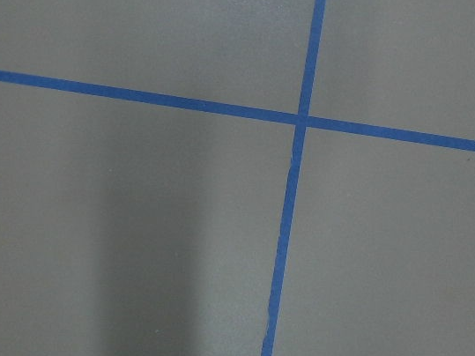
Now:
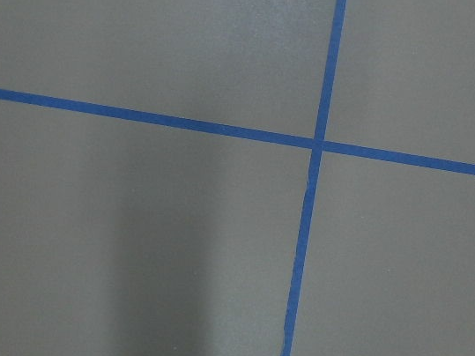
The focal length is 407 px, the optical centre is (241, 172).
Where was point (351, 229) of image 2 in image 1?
[336, 207]
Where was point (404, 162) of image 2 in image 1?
[392, 137]
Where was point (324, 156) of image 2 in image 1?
[308, 132]
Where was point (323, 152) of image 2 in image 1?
[307, 128]
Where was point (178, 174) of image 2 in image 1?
[157, 152]
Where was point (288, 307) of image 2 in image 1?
[273, 287]
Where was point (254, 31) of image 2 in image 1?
[234, 1]
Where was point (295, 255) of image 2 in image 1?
[279, 235]
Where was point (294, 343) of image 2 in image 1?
[279, 323]
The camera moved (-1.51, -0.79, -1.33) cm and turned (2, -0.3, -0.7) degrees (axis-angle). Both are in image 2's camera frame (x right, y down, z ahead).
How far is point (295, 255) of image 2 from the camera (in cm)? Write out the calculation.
In image 1: (279, 235)
Lens distortion: small
With the camera's turn undone = (279, 235) rotated by (-2, 0.3, 0.7) degrees = (281, 250)
Shift in x = 281 - 295 = -14 px
Pixels from centre = 281 - 241 = 40 px
Depth = (focal length * move right - pixels from centre * move ahead) / shift = (407 * (-1.51) - 40 * (-1.33)) / (-14) = (-614.57 - (-53.2)) / (-14) = -561.37 / (-14) = 40.1 cm
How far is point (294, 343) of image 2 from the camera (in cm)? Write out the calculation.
In image 1: (279, 323)
Lens distortion: small
With the camera's turn undone = (279, 323) rotated by (-2, 0.3, 0.7) degrees = (280, 340)
Shift in x = 280 - 294 = -14 px
Pixels from centre = 280 - 241 = 39 px
Depth = (focal length * move right - pixels from centre * move ahead) / shift = (407 * (-1.51) - 39 * (-1.33)) / (-14) = (-614.57 - (-51.87)) / (-14) = -562.7 / (-14) = 40.2 cm
